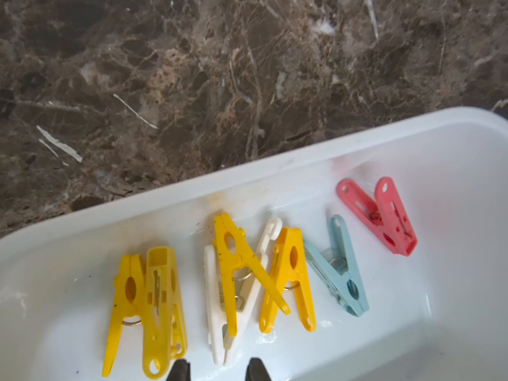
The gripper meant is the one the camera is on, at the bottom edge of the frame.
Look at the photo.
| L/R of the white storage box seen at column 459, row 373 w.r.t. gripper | right |
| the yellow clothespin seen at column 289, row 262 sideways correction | right 4.0 cm |
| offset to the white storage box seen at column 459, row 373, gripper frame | right 14.6 cm / down 5.7 cm / forward 4.1 cm |
